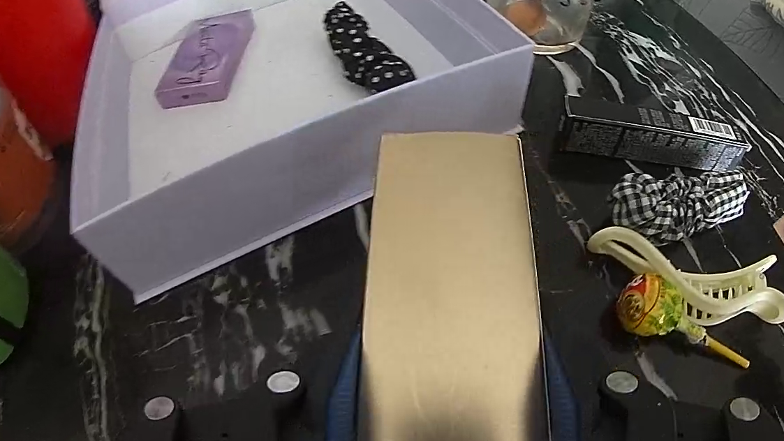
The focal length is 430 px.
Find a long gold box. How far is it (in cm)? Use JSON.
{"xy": [452, 297], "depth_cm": 10.3}
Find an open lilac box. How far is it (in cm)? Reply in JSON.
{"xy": [310, 164], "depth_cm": 16.8}
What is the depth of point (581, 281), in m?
0.182
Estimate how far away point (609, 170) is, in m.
0.223
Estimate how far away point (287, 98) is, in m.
0.241
